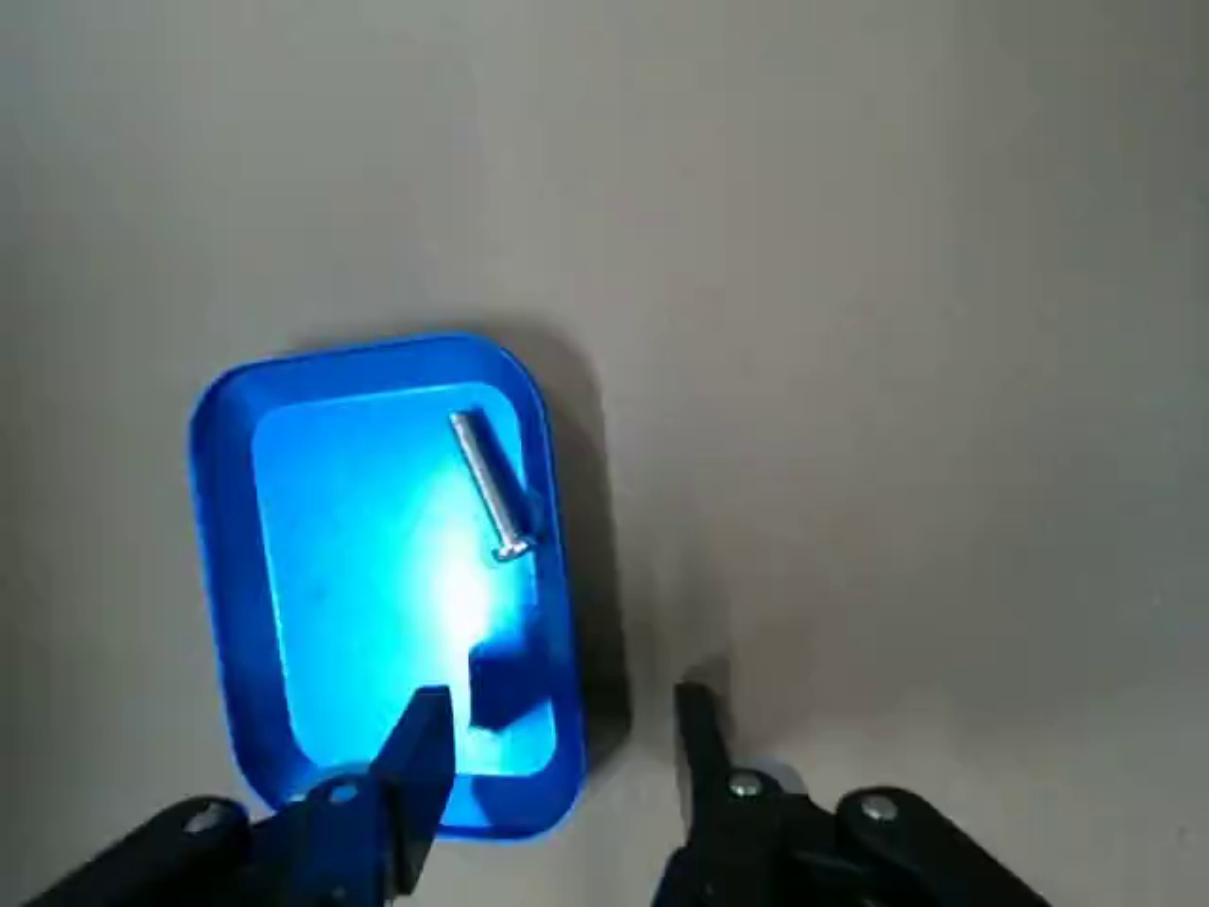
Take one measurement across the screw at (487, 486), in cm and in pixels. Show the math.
Actual span ≈ 3.3 cm
Endpoints: (457, 413), (516, 556)
Span in the image = √((516 − 457)² + (556 − 413)²) = 155 px
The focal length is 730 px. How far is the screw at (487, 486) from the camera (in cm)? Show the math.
Depth = focal length × actual span ÷ span in the image = 730 × 3.3 ÷ 155 = 15.5 cm
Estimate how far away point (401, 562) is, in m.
0.168
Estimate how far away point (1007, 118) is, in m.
0.129
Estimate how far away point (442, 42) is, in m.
0.156
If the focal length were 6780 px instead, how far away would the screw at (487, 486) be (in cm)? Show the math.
Depth = focal length × actual span ÷ span in the image = 6780 × 3.3 ÷ 155 = 144.3 cm
